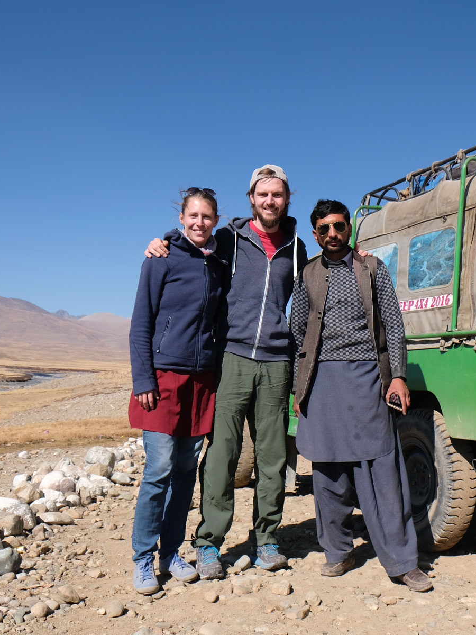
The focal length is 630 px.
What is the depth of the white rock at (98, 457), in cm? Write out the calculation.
Endpoints: (84, 459), (116, 459)
Physical size ≈ 38.4 cm
Apparent size = 116 - 84 = 32 px
Distance = focal length * physical size / apparent size = 630 * 38.4 / 32 = 756.0 cm
